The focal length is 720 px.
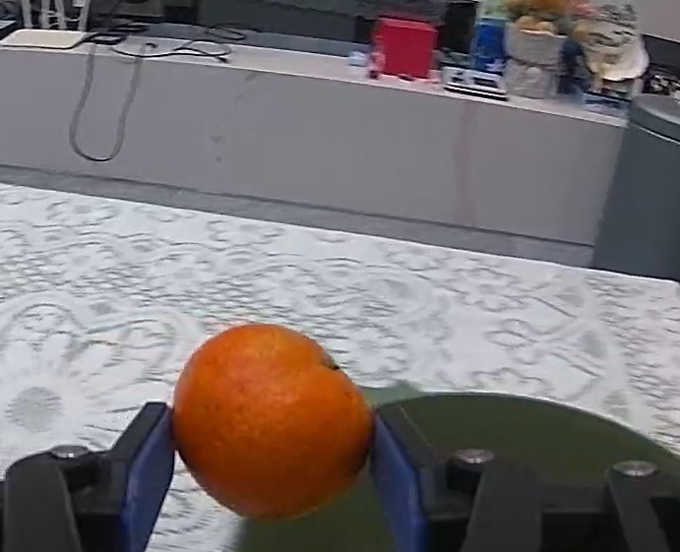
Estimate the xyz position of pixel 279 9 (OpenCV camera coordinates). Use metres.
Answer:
(-0.147, -0.683, 1.808)

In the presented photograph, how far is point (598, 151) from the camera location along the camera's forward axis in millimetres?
1603

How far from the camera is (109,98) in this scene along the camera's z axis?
1.63 metres

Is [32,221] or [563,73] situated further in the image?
[563,73]

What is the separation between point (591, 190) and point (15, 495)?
1697 millimetres

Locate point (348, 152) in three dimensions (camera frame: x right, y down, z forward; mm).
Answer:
(21, -279, 1658)

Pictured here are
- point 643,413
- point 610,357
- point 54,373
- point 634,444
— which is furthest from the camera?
point 610,357

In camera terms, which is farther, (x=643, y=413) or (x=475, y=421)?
(x=643, y=413)

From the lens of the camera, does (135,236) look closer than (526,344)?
No

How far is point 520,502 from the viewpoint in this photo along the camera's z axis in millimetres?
91

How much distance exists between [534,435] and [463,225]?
1.44 m

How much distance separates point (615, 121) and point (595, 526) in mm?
1657

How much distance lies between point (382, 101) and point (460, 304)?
1.14 metres

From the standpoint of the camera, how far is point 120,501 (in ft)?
0.33

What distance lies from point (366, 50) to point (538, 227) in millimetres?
624

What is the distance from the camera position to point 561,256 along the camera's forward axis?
166.9cm

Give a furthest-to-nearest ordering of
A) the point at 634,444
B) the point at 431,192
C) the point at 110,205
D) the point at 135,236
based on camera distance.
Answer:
the point at 431,192, the point at 110,205, the point at 135,236, the point at 634,444

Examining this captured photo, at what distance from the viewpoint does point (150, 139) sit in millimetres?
1669

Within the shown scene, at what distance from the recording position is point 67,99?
163.7 cm

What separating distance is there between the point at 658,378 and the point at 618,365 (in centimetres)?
3.1

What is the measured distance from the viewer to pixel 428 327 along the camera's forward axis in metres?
0.51

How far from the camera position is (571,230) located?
1695 millimetres

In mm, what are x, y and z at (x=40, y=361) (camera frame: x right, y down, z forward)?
(-177, 52, 412)
